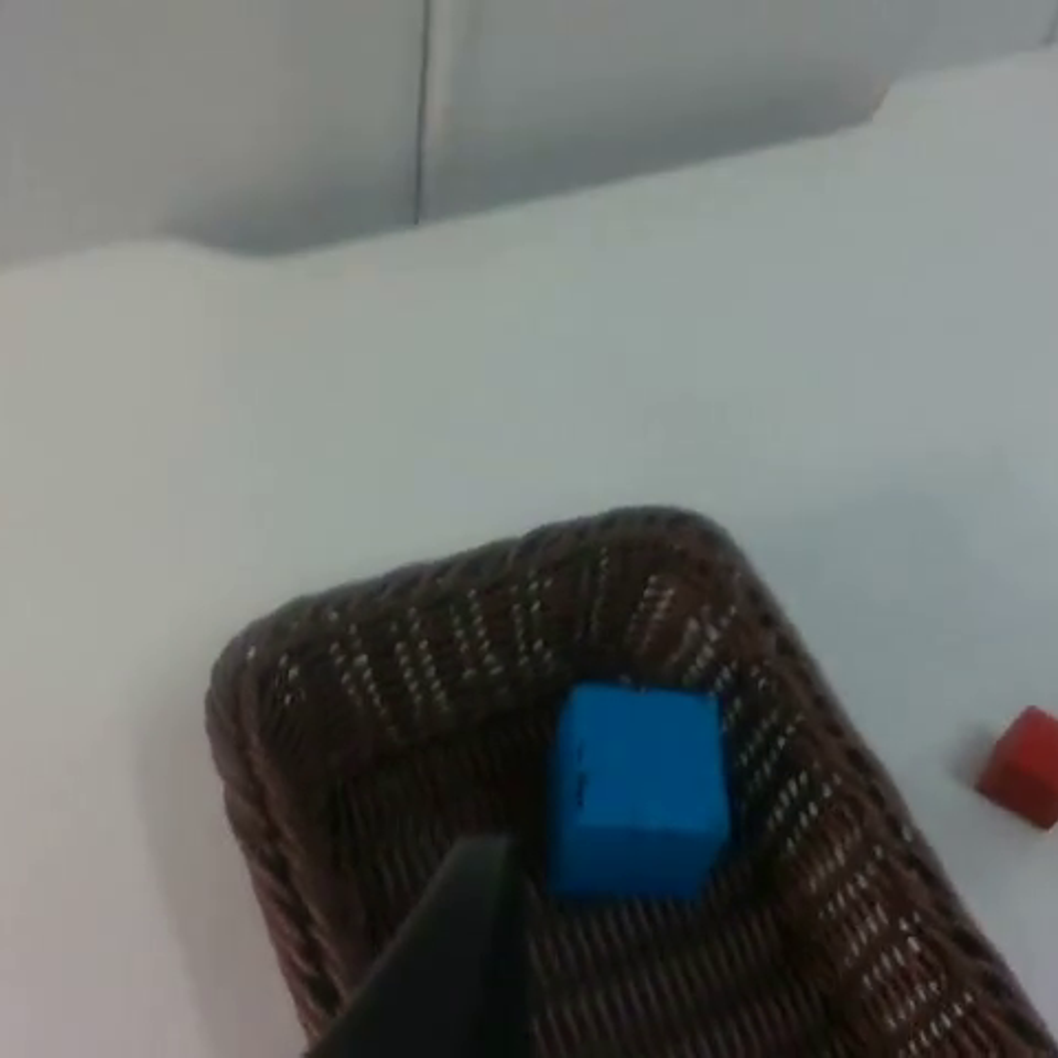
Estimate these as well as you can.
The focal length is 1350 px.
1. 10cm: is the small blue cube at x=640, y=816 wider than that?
No
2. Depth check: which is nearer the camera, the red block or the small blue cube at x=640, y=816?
The small blue cube
